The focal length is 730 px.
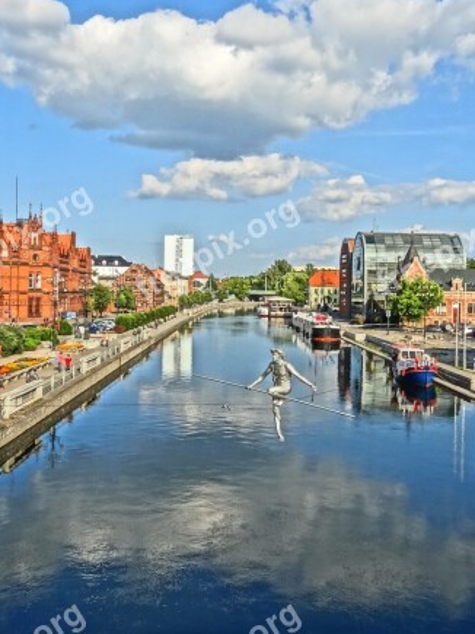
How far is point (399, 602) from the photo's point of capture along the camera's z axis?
17880mm

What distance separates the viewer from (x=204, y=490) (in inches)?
1071

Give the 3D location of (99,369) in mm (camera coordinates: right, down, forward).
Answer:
(-10507, 4010, 56459)

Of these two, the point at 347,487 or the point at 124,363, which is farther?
the point at 124,363

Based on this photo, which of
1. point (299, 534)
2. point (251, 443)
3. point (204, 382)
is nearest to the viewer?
point (299, 534)

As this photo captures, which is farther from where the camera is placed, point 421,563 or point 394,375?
point 394,375

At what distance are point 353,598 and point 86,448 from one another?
19.4 meters

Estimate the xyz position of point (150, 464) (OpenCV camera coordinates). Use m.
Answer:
(-3.66, 6.23, 31.35)

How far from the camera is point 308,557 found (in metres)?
20.5

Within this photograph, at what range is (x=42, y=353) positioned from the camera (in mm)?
63144

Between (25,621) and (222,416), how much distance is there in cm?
2607

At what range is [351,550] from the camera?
69.1 ft

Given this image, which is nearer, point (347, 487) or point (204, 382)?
point (347, 487)

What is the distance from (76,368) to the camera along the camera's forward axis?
176ft

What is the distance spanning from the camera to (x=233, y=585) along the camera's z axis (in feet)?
61.7

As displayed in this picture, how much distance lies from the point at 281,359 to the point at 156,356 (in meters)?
59.5

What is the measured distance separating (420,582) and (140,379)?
42617 millimetres

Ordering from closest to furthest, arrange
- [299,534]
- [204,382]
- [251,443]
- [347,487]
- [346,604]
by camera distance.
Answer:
1. [346,604]
2. [299,534]
3. [347,487]
4. [251,443]
5. [204,382]

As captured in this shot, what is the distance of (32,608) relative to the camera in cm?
1767

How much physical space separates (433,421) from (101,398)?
71.5 ft

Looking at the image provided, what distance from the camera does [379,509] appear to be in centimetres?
2501

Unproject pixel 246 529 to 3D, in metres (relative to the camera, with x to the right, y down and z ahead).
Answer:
(0.30, 6.54, 22.77)

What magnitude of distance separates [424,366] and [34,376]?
89.0 ft
